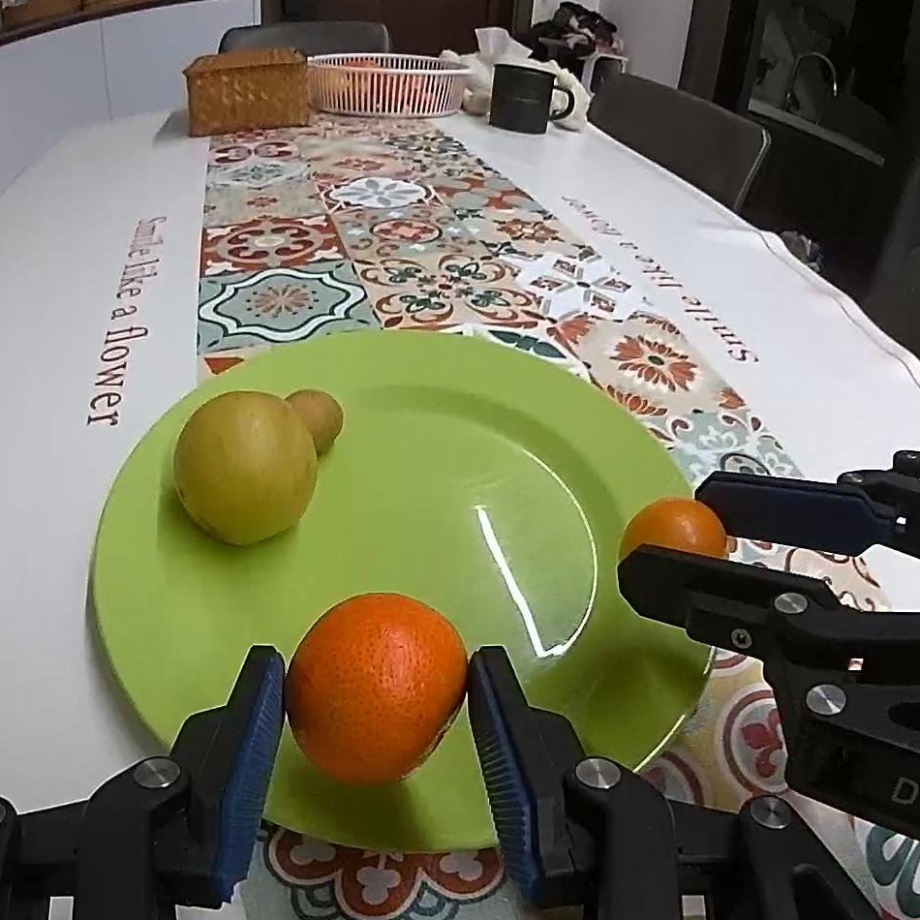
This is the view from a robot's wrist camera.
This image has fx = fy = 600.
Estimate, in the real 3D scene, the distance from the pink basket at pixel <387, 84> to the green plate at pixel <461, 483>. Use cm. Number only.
68.7
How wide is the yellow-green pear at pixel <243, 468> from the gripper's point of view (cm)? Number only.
4.7
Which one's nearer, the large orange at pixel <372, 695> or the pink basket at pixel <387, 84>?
large orange
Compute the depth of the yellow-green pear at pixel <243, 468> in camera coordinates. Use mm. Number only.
176
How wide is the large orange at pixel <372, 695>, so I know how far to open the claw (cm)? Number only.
3.3
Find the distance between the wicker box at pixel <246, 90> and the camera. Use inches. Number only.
23.1
